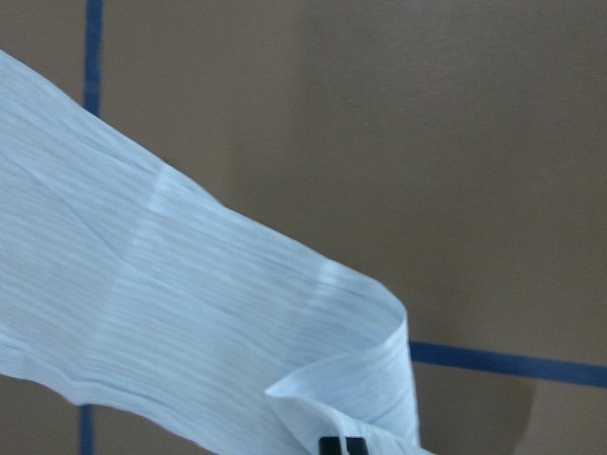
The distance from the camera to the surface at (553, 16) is 18.6 centimeters.
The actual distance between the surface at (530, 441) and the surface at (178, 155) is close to 21.9 centimeters.
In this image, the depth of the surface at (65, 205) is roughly 24.2 centimeters.
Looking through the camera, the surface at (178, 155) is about 22.6 centimeters away.
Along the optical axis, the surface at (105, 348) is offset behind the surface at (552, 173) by 4.8 centimeters.
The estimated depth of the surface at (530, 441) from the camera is 20.3 centimeters.
